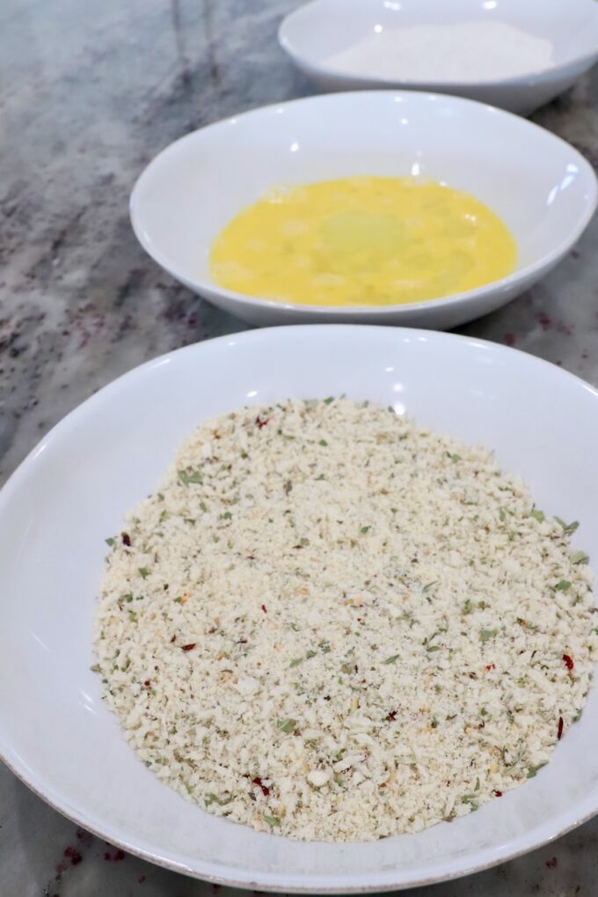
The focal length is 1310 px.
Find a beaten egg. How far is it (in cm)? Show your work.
Location: (363, 244)
Edges: (213, 249), (511, 238)
Span in the image = √((511 - 213)² + (249 - 238)²) = 298 px
Physical span ≈ 12.5 cm
Depth = focal length · physical span / span in the image = 1310 · 12.5 / 298 = 54.9 cm
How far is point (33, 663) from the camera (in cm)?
41.5
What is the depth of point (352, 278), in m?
0.53
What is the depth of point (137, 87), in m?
0.73
